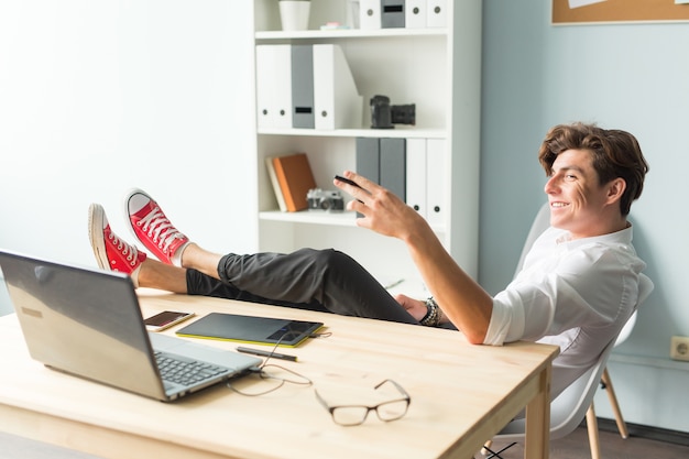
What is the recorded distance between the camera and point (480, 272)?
3404 millimetres

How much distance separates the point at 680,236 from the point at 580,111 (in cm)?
55

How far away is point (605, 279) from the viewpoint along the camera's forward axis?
2.02 metres

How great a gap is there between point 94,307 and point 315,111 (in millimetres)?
1823

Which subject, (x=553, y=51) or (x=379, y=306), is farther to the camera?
(x=553, y=51)

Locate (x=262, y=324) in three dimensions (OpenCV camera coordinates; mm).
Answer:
(-186, 215, 2016)

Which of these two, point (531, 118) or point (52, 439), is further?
point (531, 118)

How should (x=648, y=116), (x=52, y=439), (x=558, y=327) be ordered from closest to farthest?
(x=52, y=439)
(x=558, y=327)
(x=648, y=116)

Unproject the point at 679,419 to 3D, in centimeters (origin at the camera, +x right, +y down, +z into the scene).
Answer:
(119, 68, 316)

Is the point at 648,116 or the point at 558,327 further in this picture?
the point at 648,116

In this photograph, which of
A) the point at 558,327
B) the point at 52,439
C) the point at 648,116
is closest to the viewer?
the point at 52,439

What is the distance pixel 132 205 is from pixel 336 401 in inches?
54.3

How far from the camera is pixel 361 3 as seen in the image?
3.15 metres

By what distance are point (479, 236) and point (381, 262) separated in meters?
0.43

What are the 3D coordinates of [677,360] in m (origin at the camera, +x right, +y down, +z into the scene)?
(1.17, 0.46, 3.11)

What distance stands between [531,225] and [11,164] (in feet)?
8.51

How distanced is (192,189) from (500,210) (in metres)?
1.41

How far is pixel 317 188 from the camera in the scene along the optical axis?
3604mm

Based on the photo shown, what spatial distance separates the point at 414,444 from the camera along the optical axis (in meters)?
1.38

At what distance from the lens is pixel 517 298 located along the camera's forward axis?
189 cm

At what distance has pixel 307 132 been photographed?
10.7 feet

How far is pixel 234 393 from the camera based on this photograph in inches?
63.4

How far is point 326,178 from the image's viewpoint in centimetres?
362
